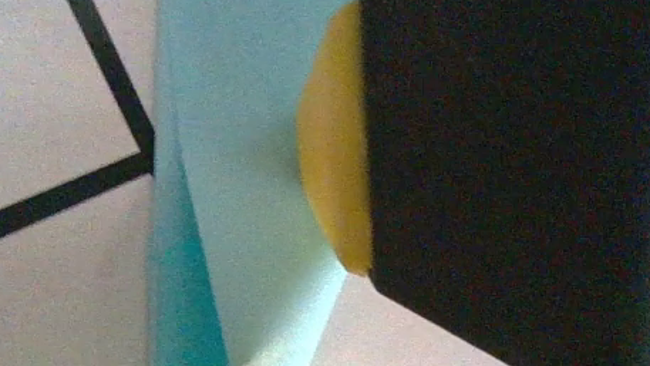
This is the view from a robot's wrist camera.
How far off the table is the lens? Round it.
Around 10 cm
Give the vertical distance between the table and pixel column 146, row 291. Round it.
Around 0 cm
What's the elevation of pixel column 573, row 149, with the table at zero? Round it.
Around 7 cm
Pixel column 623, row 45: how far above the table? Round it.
Around 8 cm
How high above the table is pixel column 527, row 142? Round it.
Around 7 cm
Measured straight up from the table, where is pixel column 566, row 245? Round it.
Around 7 cm
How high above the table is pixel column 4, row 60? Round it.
Around 0 cm
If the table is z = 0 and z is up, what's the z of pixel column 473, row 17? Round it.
Around 6 cm
